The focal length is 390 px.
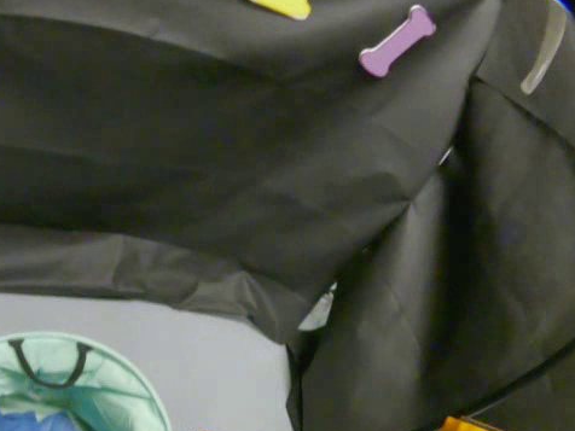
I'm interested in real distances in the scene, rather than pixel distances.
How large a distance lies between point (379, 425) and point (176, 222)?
0.853m

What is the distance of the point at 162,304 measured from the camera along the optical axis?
3.929 feet

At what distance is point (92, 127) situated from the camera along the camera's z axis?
69.5 cm

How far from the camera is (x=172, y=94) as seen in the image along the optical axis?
28.44 inches

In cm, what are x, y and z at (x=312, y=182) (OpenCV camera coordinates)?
(6.9, -9.6, 102.4)

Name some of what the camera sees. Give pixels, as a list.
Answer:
- round pale-green fabric laundry hamper (138,430)

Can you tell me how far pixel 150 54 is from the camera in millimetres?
648

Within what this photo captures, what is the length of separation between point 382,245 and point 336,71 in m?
0.604

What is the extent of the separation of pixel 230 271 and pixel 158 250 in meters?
0.254

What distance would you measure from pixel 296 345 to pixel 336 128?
2.876ft

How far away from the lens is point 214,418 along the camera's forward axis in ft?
3.264

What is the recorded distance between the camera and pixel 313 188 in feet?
3.407

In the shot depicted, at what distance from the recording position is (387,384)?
99.9cm

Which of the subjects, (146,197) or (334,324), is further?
(334,324)

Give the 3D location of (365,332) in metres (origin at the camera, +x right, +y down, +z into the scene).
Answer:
(0.263, 0.376, 1.136)

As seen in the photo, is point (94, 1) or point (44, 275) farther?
point (44, 275)

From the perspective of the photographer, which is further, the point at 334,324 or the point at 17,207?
the point at 334,324

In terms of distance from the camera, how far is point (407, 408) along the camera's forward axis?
907 millimetres
